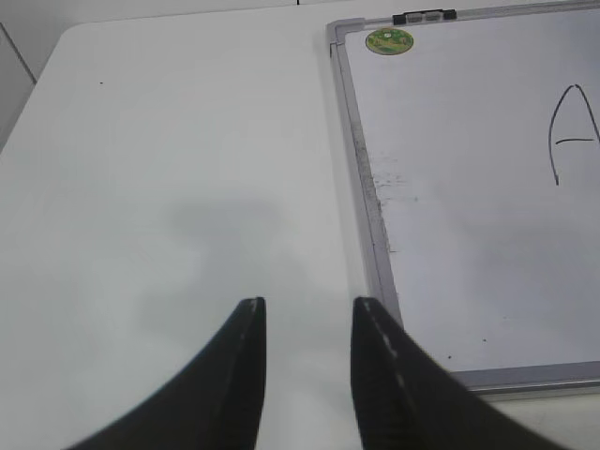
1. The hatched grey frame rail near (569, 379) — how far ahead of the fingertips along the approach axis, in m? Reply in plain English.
Only counting the approach direction, the hatched grey frame rail near (569, 379) is forward of the fingertip plane by 0.138 m.
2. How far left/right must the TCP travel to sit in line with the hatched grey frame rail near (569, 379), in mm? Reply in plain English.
To line the gripper up with the hatched grey frame rail near (569, 379), it needs to move 167 mm to the right.
